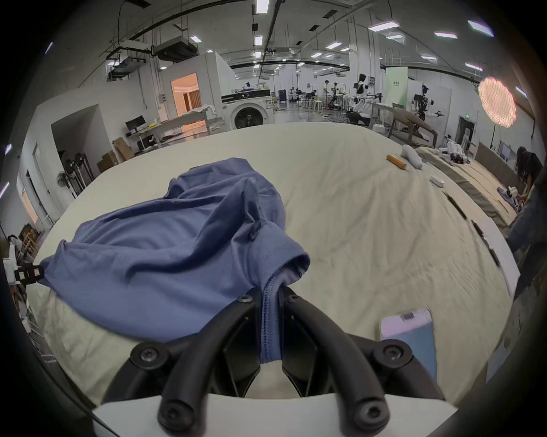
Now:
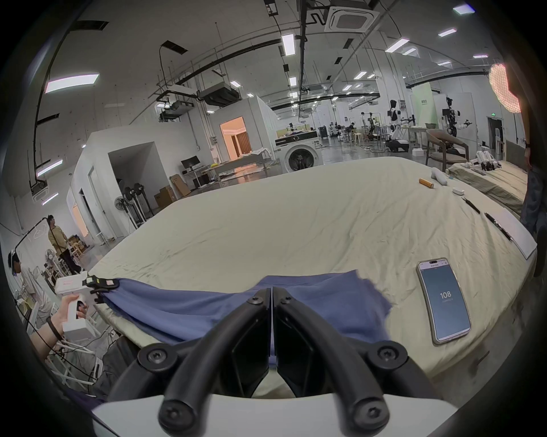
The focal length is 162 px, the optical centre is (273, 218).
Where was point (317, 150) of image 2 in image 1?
[267, 109]
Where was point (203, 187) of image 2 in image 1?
[148, 149]
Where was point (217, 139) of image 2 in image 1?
[166, 97]
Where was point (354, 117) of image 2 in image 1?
[317, 85]
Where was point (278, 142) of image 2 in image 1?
[224, 99]
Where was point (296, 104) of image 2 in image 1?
[258, 65]
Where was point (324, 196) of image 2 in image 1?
[251, 164]
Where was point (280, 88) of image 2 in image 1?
[243, 47]
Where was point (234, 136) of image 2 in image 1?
[186, 94]
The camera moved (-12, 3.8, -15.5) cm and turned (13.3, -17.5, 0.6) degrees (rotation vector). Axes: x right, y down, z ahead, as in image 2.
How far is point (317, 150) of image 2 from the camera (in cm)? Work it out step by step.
Match in image 1: (267, 109)
Lens distortion: too large to triangulate
Depth by eye ≈ 200.4 cm
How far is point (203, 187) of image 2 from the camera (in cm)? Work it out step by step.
Match in image 1: (148, 149)
Lens distortion: too large to triangulate
Depth by eye ≈ 571.0 cm
